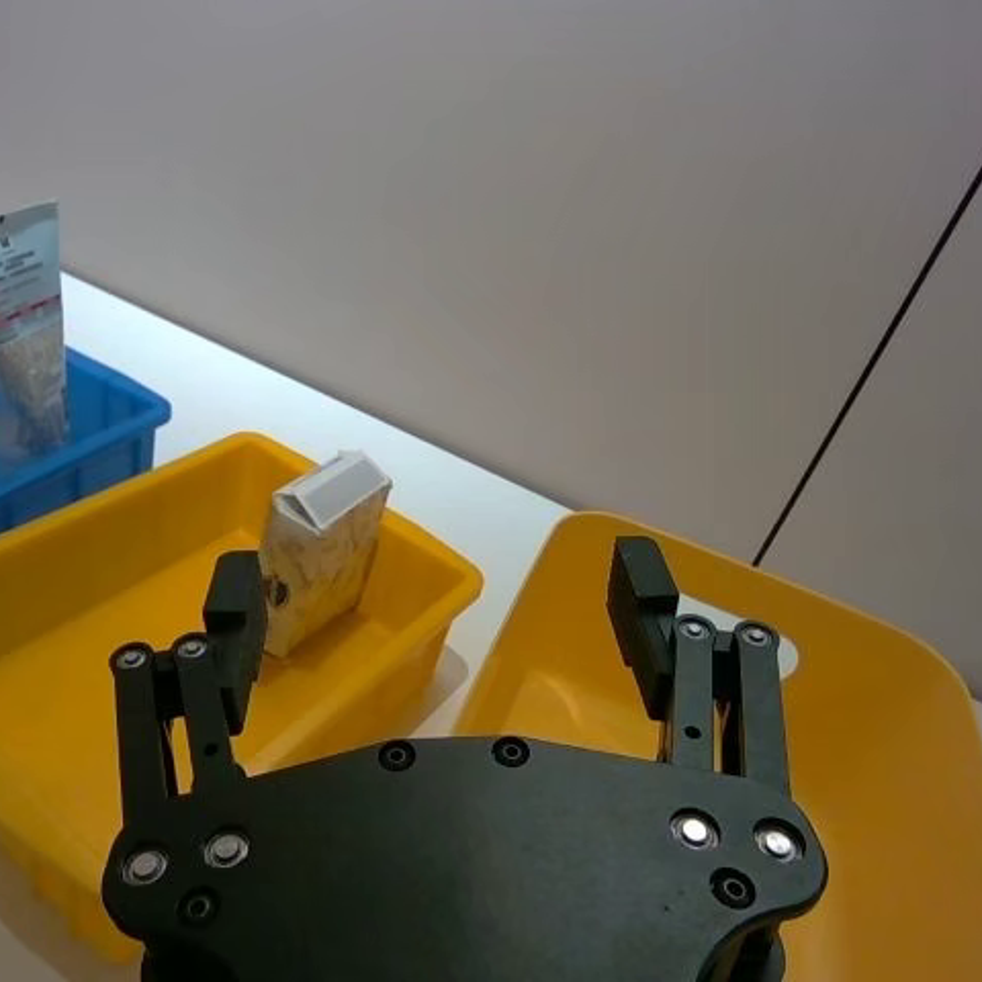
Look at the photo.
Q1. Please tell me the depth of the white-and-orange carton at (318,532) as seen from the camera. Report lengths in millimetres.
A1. about 375 mm

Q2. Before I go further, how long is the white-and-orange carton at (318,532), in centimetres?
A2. about 11.0 cm

